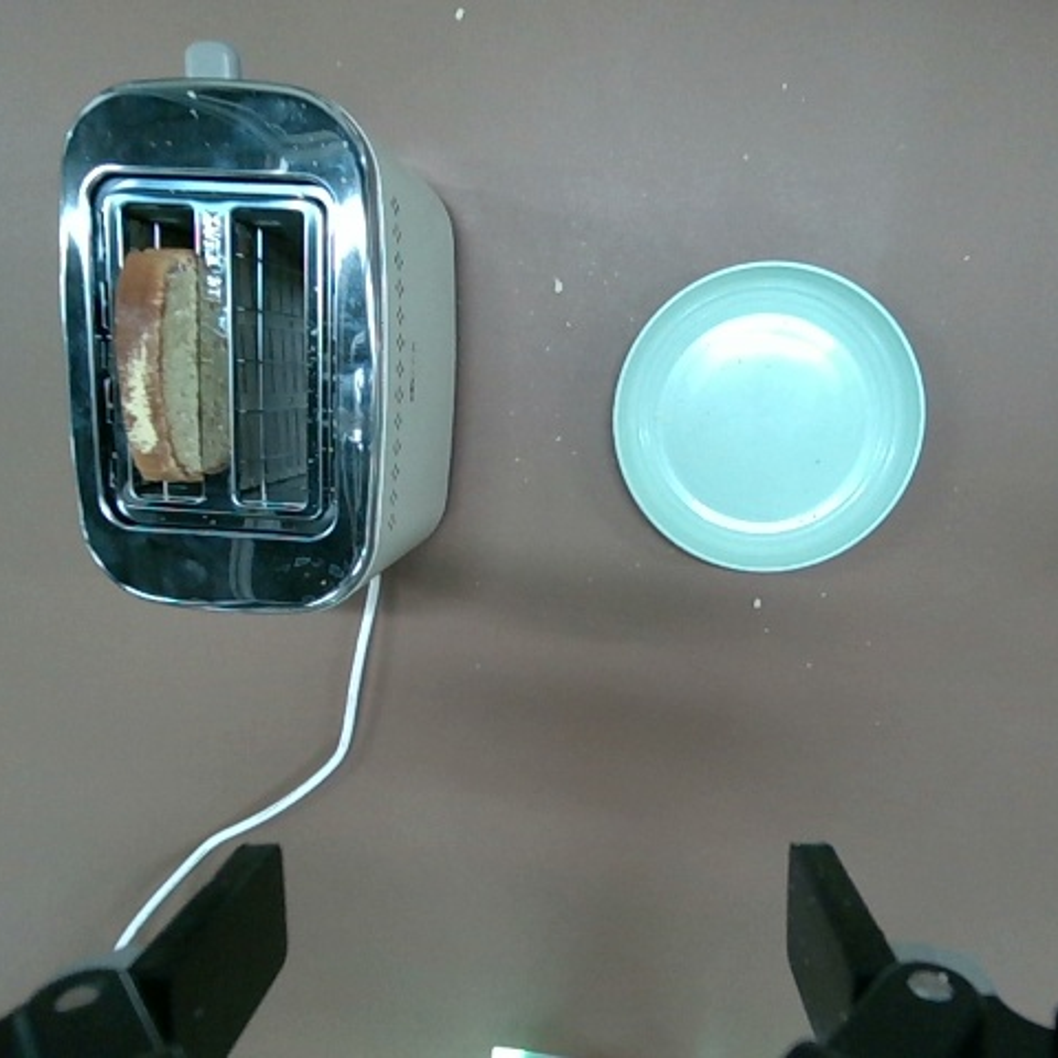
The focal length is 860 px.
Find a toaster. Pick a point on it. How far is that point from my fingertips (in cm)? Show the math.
Where the fingertips would meet: at (539, 861), depth ≈ 16.4 cm
Toaster: at (254, 344), depth ≈ 42.5 cm
Forward = object depth − fingertip depth = 42.5 − 16.4 = 26.1 cm
Right of the fingertips ≈ -15.9 cm
Down from the fingertips ≈ -15.9 cm
Total distance = √(forward² + right² + down²) = √(26.1² + (-15.9)² + (-15.9)²) = 34.5 cm
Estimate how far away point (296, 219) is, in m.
0.393
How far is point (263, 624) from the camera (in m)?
0.618
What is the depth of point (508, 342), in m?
0.571
